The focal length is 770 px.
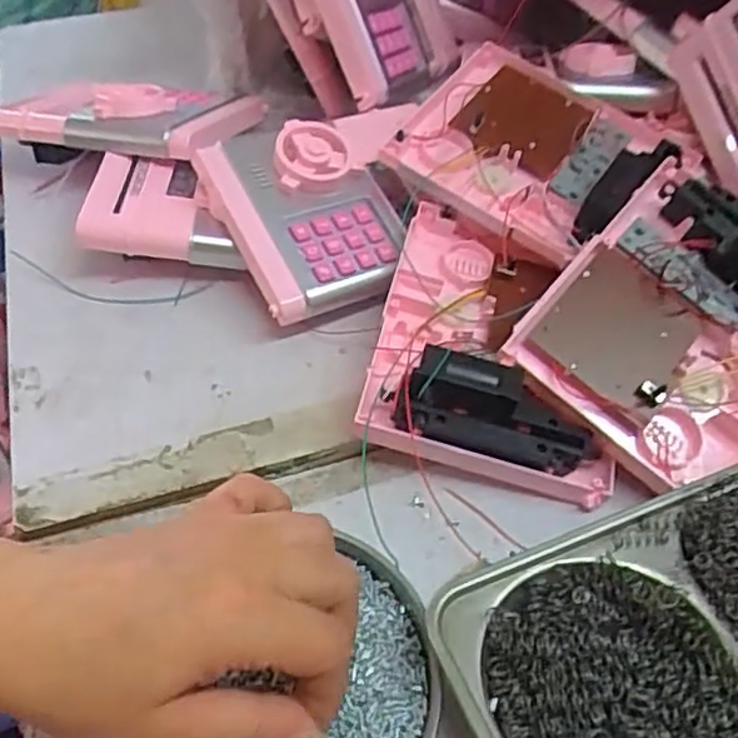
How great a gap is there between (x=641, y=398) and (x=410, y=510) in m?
0.129

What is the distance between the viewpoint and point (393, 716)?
30.2 centimetres

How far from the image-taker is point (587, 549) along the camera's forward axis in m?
0.328

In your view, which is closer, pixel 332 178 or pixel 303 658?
pixel 303 658

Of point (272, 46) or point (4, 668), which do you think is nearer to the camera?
point (4, 668)

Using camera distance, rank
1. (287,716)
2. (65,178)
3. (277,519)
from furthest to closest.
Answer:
1. (65,178)
2. (277,519)
3. (287,716)

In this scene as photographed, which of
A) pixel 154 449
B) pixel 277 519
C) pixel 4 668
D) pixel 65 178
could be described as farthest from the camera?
pixel 65 178

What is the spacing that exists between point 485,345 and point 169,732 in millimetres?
247

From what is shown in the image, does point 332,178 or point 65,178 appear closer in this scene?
point 332,178

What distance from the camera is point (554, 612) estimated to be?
1.019 feet

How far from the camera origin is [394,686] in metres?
0.310

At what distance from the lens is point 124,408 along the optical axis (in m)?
0.425

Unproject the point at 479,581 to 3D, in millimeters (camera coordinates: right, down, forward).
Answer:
(46, 88, 318)

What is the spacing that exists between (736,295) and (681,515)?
140 millimetres

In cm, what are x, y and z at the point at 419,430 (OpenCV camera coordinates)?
(2.5, 3.0, 37.4)

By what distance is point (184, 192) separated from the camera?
0.506m

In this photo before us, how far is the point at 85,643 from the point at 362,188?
32.5 centimetres

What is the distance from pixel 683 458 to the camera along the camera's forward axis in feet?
1.254

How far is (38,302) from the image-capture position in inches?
19.11

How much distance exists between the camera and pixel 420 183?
45.6 cm

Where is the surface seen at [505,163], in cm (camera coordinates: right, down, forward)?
(8.5, -12.8, 47.6)

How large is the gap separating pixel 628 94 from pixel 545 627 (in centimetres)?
38.0

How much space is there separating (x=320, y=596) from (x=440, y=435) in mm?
119
